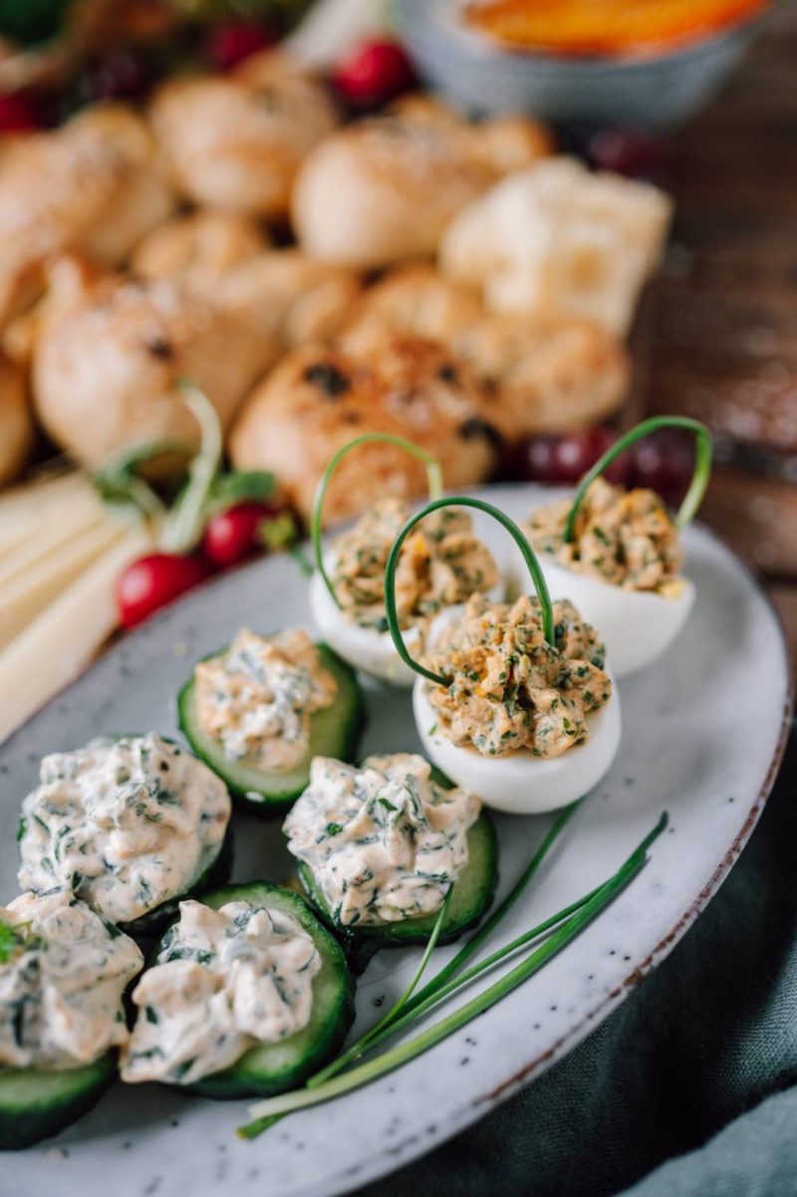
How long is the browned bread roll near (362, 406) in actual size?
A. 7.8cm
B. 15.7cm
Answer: A
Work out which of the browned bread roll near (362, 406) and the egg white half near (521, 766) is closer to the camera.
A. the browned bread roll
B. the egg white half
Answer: B
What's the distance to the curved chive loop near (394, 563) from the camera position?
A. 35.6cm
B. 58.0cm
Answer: A
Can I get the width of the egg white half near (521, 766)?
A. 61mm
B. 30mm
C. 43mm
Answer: C
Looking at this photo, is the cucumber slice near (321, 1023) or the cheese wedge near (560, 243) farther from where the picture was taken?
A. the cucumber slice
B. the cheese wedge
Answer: B
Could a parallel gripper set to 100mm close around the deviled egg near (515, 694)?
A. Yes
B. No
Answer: A
